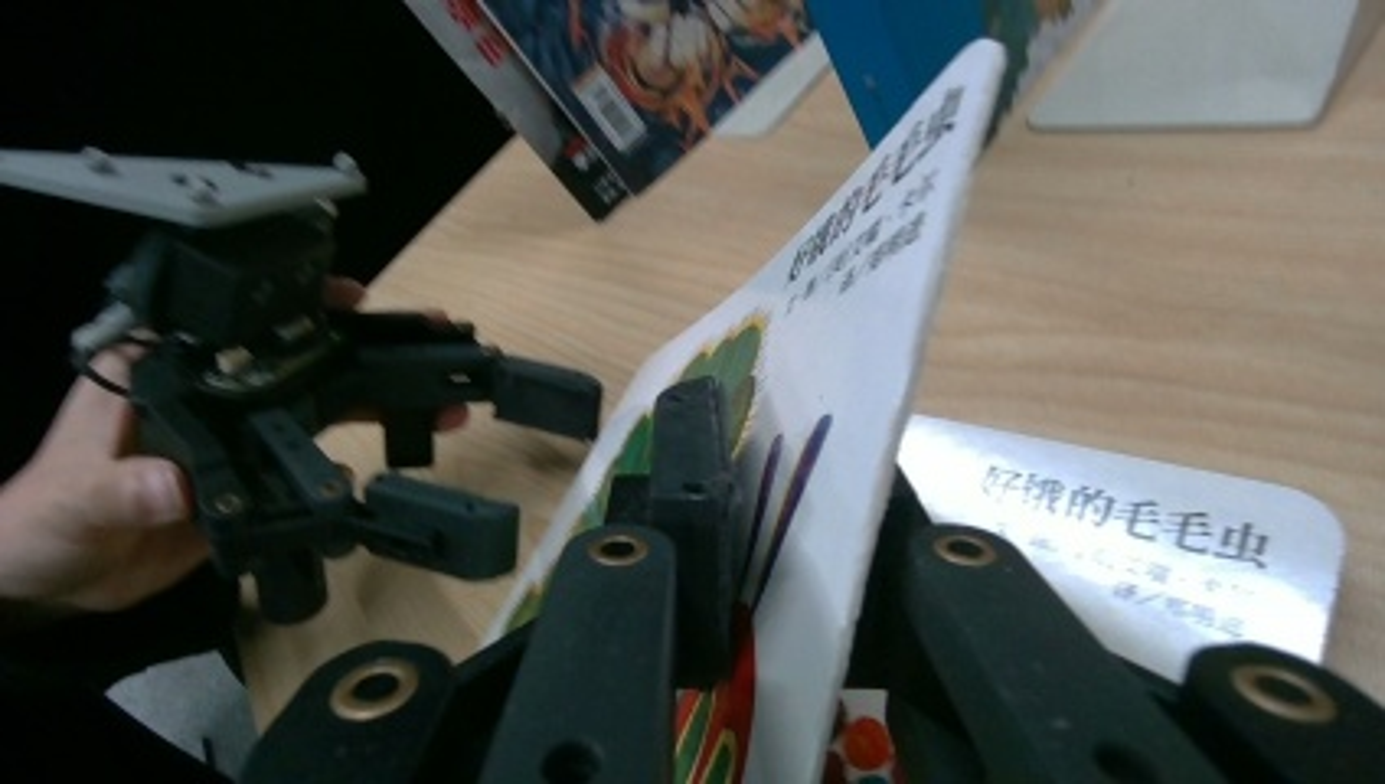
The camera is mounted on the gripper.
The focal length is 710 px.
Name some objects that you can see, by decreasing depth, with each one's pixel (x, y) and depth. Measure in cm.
1. colorful comic book: [648, 83]; 37.0 cm
2. colorful comic book: [560, 161]; 36.9 cm

